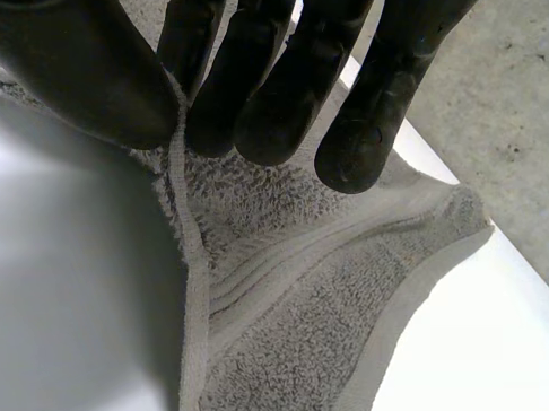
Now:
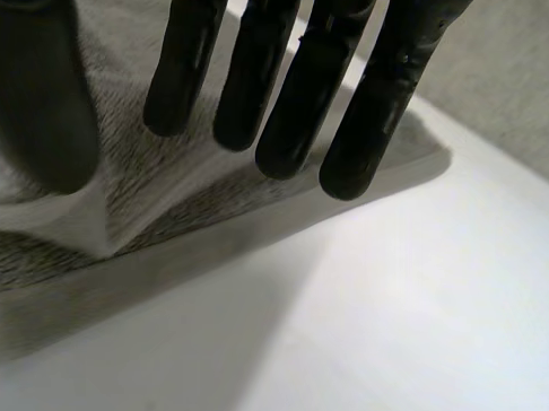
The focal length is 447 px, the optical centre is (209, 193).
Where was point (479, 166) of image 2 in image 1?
[547, 325]
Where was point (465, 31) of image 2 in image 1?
out of view
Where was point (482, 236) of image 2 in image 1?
[542, 410]
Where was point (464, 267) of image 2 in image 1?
out of view
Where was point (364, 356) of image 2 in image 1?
out of view
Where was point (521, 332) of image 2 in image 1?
out of view
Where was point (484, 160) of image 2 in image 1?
out of view
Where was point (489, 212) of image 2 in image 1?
out of view
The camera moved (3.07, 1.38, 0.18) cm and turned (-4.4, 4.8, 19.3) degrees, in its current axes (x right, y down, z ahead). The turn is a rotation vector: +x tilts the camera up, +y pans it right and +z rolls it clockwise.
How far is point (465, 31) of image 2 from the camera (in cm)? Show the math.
Same point in image 1: out of view, so can't triangulate
Depth: about 56.6 cm
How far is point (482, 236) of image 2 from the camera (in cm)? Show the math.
Same point in image 1: (542, 410)
Lens distortion: small
Without the rotation = (542, 410) rotated by (4.4, -4.8, -19.3) degrees = (523, 254)
Shift in x = 523 - 482 = 41 px
Pixels from centre = 523 - 209 = 314 px
Depth = (focal length * move right - pixels from centre * move ahead) / shift = (447 * 3.07 - 314 * 0.18) / 41 = (1372.29 - 56.52) / 41 = 1315.77 / 41 = 32.1 cm
